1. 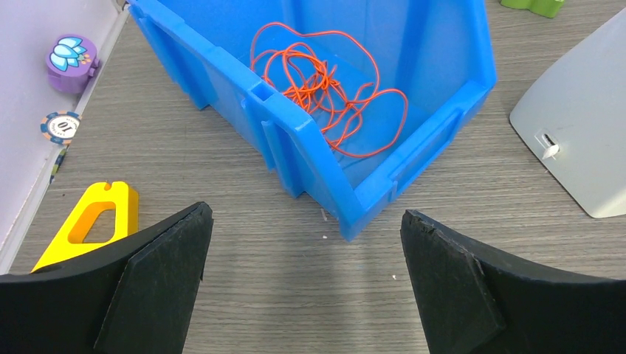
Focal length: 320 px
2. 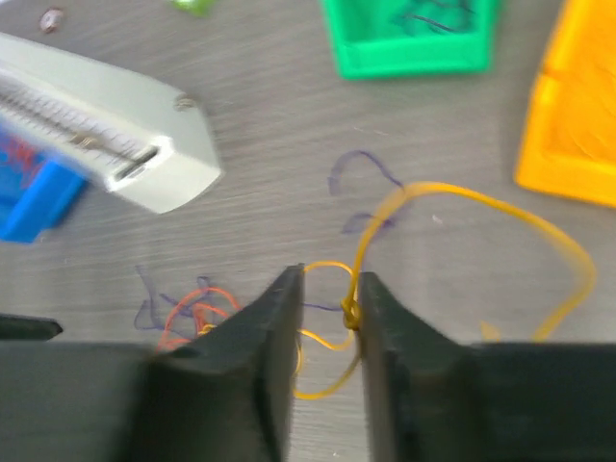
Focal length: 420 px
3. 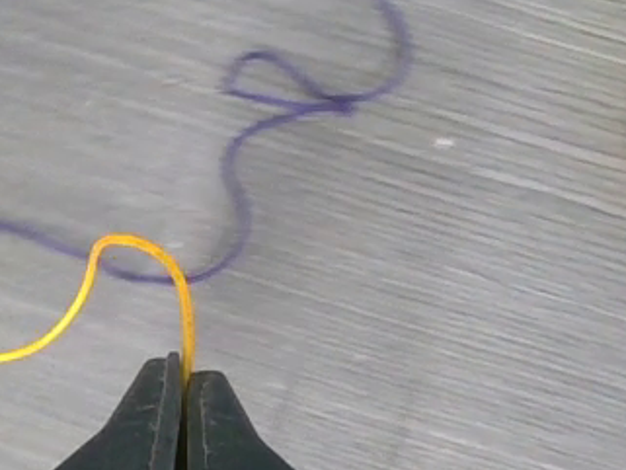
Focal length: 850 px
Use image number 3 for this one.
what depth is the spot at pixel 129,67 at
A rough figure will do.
~27 cm

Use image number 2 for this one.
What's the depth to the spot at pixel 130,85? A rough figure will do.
~38 cm

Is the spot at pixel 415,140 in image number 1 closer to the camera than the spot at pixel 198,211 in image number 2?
Yes

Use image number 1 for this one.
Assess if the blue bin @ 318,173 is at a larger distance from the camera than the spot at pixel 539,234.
No

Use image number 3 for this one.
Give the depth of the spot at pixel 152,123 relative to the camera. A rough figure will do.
~27 cm

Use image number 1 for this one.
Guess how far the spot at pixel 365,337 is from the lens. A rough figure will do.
~20 cm

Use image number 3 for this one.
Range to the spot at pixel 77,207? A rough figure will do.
~27 cm

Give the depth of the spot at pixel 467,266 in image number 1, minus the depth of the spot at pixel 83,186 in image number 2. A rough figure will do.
-44 cm

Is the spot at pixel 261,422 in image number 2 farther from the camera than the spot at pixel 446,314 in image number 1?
No

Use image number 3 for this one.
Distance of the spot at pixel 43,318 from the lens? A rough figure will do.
~27 cm

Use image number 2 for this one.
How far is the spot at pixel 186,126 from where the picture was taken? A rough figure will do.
~41 cm

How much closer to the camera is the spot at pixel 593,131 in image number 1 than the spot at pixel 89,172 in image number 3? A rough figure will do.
6 cm

